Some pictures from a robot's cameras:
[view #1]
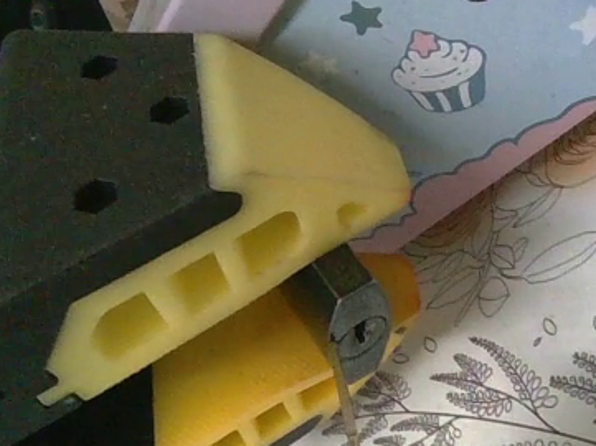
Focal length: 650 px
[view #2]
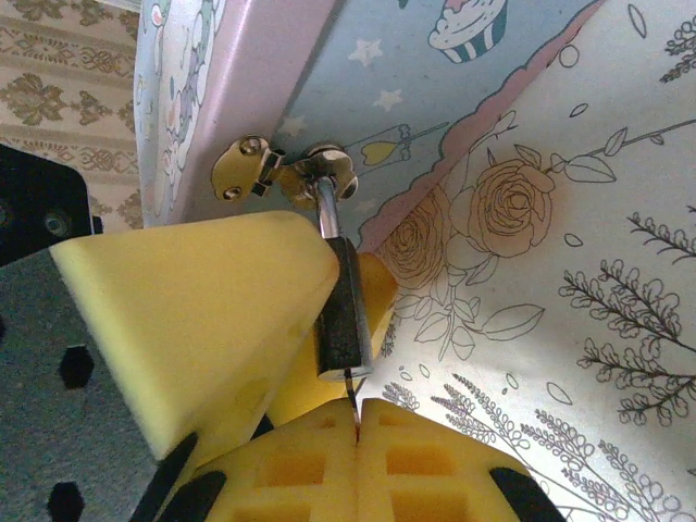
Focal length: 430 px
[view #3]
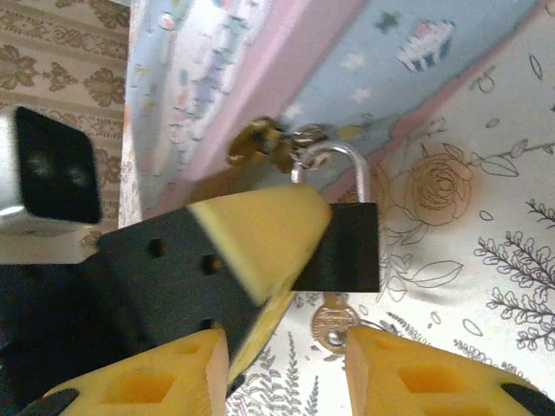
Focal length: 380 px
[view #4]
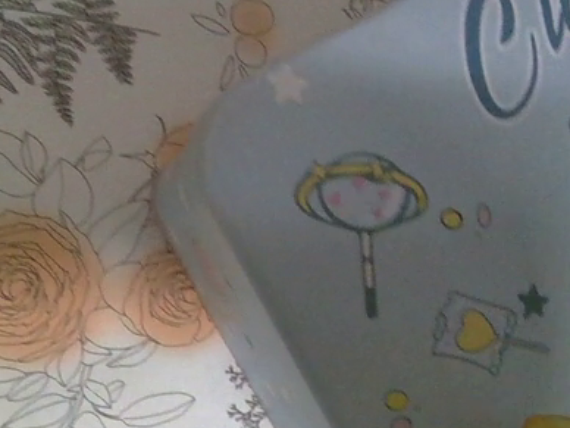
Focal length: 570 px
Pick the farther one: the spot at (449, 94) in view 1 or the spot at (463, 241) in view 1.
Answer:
the spot at (463, 241) in view 1
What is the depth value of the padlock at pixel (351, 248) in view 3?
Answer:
118 mm
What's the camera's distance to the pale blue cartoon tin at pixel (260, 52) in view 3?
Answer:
98 mm
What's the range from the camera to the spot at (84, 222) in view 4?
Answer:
147 mm
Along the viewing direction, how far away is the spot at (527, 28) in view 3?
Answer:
111 mm
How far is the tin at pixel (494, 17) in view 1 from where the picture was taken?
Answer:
108 mm
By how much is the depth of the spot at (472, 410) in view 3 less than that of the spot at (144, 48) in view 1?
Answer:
50 mm
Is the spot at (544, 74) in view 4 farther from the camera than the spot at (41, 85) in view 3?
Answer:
nope
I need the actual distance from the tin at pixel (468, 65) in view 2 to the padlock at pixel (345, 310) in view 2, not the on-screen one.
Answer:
62 mm
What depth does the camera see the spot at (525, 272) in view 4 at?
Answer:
102 mm
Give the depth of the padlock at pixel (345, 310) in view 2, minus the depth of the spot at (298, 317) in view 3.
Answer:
-112 mm
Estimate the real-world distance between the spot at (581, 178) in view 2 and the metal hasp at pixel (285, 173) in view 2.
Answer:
69 mm
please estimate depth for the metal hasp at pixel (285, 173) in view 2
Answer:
101 mm
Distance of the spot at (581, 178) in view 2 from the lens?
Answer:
97 mm
